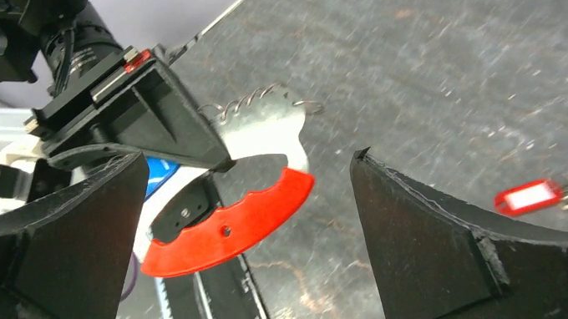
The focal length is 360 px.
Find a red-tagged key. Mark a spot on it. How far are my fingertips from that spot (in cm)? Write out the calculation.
Where the fingertips would meet: pixel (248, 160), depth ~ 15.0 cm
Red-tagged key: pixel (535, 195), depth ~ 29.9 cm
Forward = object depth - fingertip depth = 29.9 - 15.0 = 14.9 cm
Right of the fingertips ~ 23.9 cm
Down from the fingertips ~ 4.7 cm
Straight-line distance = sqrt(forward**2 + right**2 + down**2) = sqrt(14.9**2 + 23.9**2 + 4.7**2) = 28.6 cm
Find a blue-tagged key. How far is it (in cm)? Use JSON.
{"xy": [164, 168], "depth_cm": 23.7}
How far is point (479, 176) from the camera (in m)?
0.331
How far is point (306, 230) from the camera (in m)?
0.397
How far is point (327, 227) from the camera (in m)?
0.385
